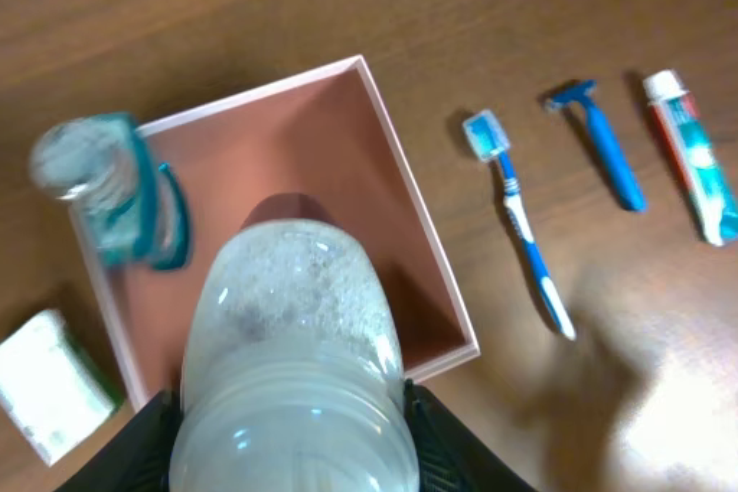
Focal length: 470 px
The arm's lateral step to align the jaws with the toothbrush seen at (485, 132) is 146 mm right.
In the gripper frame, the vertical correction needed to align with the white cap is 27 mm up.
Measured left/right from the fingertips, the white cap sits 298 mm right.
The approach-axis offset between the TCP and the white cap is 330 mm.
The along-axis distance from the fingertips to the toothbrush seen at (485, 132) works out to 300 mm.
